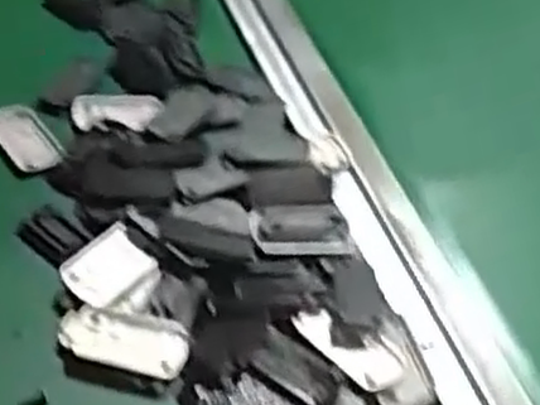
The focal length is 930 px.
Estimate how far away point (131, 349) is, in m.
0.430
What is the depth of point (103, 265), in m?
0.457
